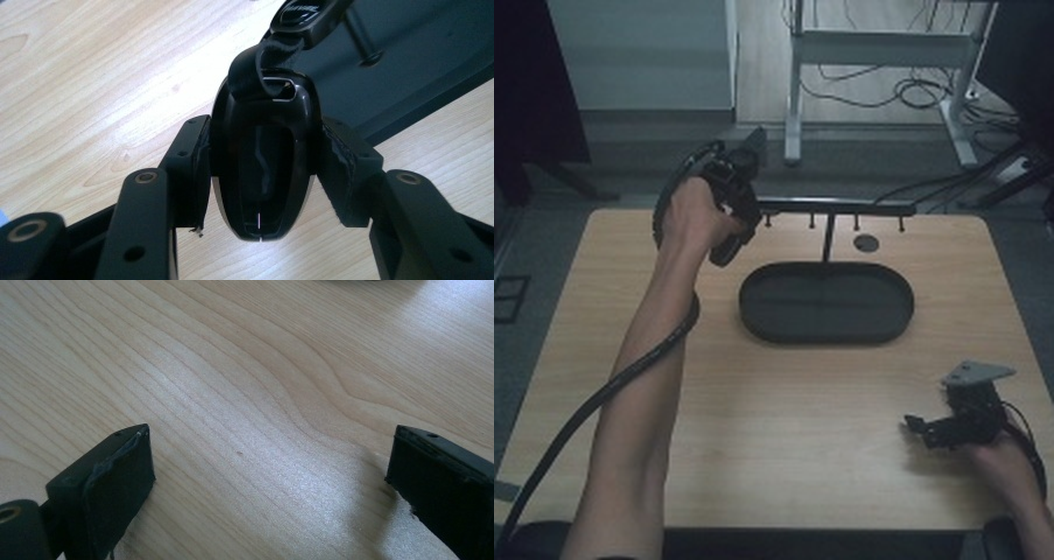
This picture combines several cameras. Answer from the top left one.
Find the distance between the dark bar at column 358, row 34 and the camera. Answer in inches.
10.2 inches

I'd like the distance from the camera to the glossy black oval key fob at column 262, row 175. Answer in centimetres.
11.0 centimetres

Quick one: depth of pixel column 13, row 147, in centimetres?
28.5 centimetres

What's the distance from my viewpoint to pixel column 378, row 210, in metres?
0.076 metres

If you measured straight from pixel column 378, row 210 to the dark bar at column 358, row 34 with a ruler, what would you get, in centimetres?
23.6 centimetres

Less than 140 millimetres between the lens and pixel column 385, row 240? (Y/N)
Y

